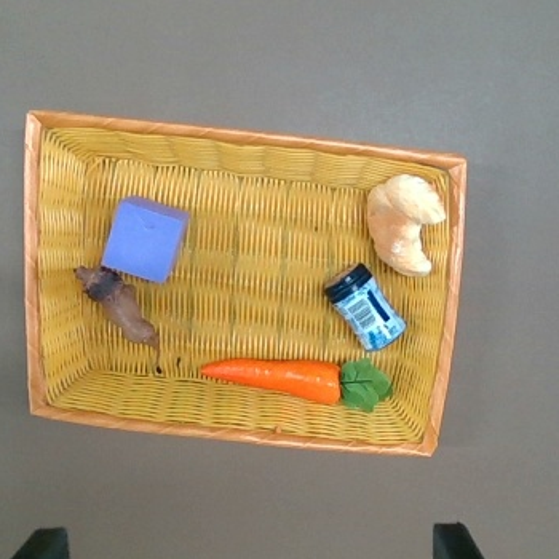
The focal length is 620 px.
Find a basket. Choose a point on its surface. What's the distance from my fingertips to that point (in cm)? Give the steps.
Where the fingertips would meet: pixel (253, 534), depth ≈ 16.4 cm
Basket: pixel (275, 202), depth ≈ 61.2 cm
Ahead = object depth − fingertip depth = 61.2 − 16.4 = 44.8 cm
Right of the fingertips ≈ -0.8 cm
Down from the fingertips ≈ -16.6 cm
Straight-line distance = √(ahead² + right² + down²) = √(44.8² + (-0.8)² + (-16.6)²) = 47.8 cm
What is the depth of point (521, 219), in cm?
62.0
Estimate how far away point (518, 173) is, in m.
0.61
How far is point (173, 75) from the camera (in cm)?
59.9
